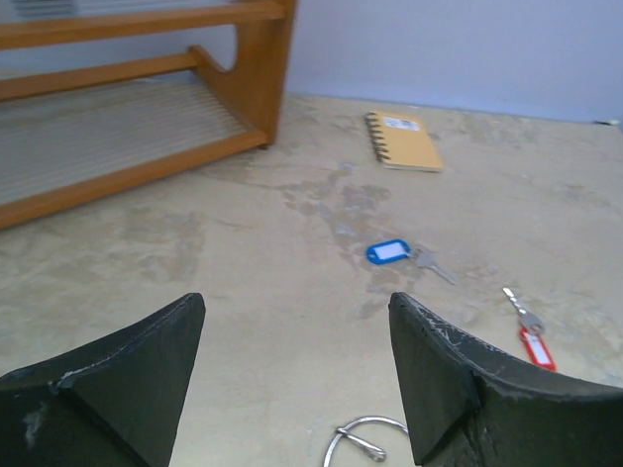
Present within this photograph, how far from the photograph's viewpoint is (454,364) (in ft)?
0.274

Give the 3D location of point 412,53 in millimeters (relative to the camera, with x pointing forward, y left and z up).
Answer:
(555, -146, 260)

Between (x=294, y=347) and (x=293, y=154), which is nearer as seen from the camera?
(x=294, y=347)

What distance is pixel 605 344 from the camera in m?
0.371

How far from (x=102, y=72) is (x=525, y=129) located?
607 mm

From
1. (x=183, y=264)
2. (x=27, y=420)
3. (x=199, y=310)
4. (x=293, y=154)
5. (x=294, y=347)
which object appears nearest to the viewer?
(x=27, y=420)

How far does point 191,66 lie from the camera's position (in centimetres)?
50.0

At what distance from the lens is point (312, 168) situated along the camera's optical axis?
1.464ft

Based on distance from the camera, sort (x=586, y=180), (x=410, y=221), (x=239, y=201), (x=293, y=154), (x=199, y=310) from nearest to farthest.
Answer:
(x=199, y=310) → (x=239, y=201) → (x=410, y=221) → (x=293, y=154) → (x=586, y=180)

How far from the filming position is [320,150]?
47.0cm

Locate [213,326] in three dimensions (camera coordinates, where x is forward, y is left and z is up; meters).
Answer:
(0.307, 0.078, -0.074)

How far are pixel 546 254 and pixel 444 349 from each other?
41.7cm

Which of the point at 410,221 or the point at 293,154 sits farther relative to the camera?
the point at 293,154

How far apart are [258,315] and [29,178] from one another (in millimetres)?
251

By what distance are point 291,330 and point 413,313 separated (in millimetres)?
209

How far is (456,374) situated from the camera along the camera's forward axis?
0.081 metres

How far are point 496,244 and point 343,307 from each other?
208mm

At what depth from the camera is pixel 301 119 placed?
50.2 centimetres

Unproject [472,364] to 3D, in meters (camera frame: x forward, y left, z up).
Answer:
(0.083, -0.035, -0.029)

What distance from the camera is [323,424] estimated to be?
0.276m

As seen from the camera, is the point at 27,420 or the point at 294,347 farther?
the point at 294,347

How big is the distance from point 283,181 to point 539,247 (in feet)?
0.997

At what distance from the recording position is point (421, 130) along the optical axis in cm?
52.5
